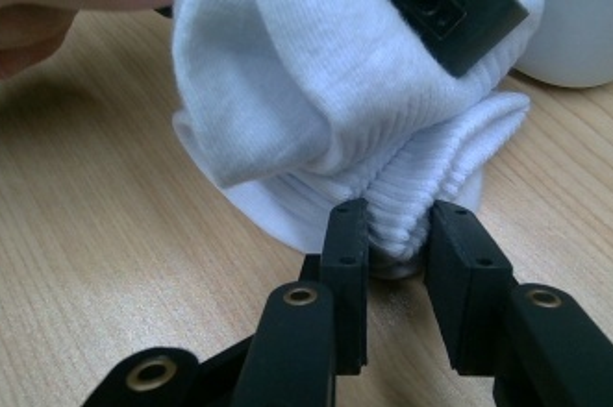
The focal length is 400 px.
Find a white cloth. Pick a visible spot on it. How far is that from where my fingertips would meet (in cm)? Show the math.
Where the fingertips would meet: at (392, 235), depth ~ 11.0 cm
White cloth: at (325, 119), depth ~ 7.8 cm
Forward = object depth - fingertip depth = 7.8 - 11.0 = -3.2 cm
Right of the fingertips ~ -1.6 cm
Down from the fingertips ~ -2.4 cm
Total distance = sqrt(forward**2 + right**2 + down**2) = sqrt((-3.2)**2 + (-1.6)**2 + (-2.4)**2) = 4.3 cm
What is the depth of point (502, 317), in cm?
6.9
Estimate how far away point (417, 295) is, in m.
0.099
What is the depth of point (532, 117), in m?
0.134
